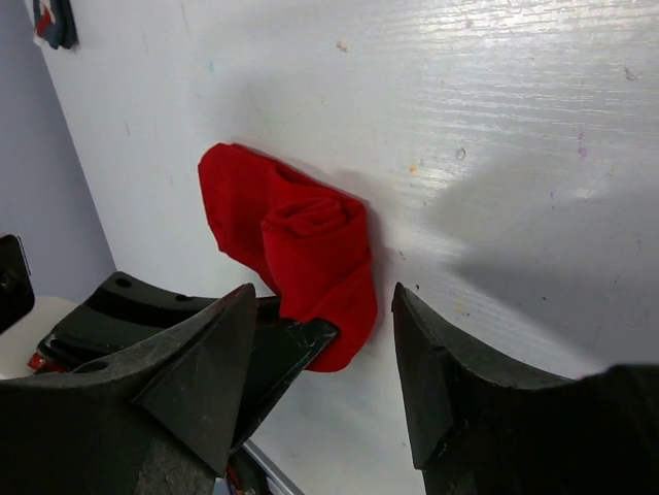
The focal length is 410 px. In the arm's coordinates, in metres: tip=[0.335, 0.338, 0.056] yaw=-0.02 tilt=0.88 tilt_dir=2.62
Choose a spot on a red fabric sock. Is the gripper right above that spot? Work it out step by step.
Red fabric sock: at (282, 224)
Going straight down, the gripper lands at: (398, 255)
Offset right in the picture ~ -0.038 m
Offset up in the picture ~ 0.012 m
Picture right, in the arm's axes = (cos(yaw), sin(yaw)) = (cos(-0.02), sin(-0.02)) = (1.000, -0.020)
Picture up, in the arm's axes = (-sin(yaw), cos(yaw)) = (0.020, 1.000)
Move = offset right * picture right + offset up * picture up = -0.038 * (1.000, -0.020) + 0.012 * (0.020, 1.000) = (-0.038, 0.013) m
Target = tip + move = (0.335, 0.338) + (-0.038, 0.013) = (0.297, 0.351) m
Length of the move = sqrt((-0.038)**2 + 0.013**2) = 0.040 m
Lined up (within 0.02 m)? 0.040 >= 0.02, so no
